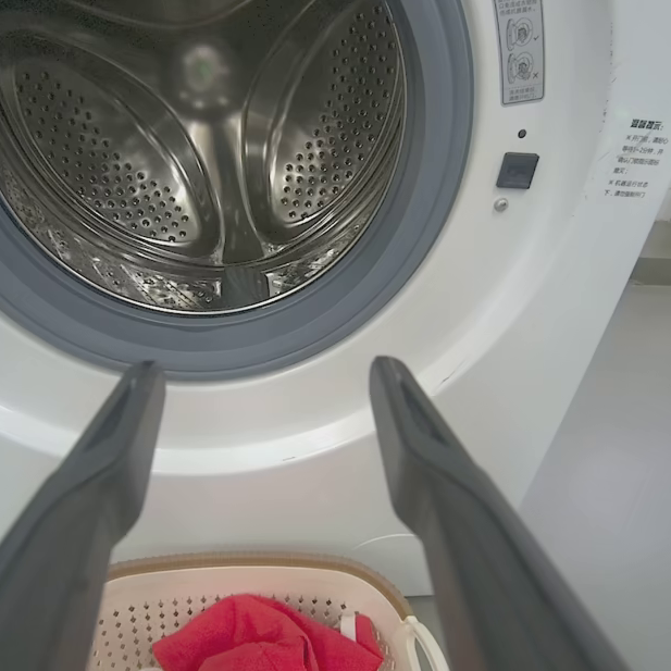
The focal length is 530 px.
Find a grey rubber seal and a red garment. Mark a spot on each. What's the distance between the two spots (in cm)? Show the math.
Grey rubber seal: at (238, 345), depth ≈ 41.5 cm
Red garment: at (248, 649), depth ≈ 39.1 cm
Gap in the image plane ≈ 22.7 cm
Depth gap = 41.5 - 39.1 = 2.4 cm
Distance = √(gap in the image plane² + depth gap²) = √(22.7² + 2.4²) = 22.8 cm
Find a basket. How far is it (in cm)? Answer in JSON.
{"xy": [161, 589], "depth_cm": 46.9}
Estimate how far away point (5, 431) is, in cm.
39.6
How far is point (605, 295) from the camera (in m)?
0.363
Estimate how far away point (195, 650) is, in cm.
43.9
